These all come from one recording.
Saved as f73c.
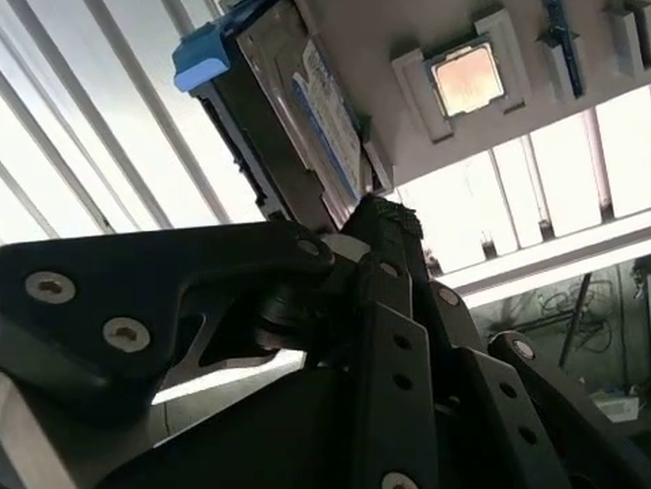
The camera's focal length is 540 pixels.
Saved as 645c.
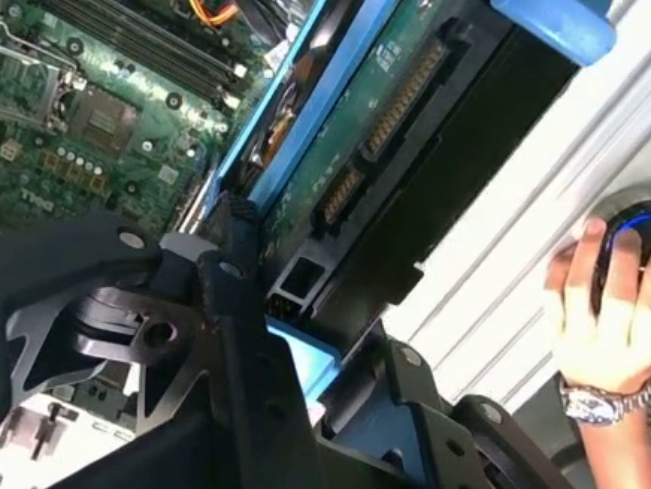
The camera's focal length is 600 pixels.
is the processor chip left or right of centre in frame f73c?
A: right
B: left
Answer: A
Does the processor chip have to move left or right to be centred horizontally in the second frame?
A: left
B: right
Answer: B
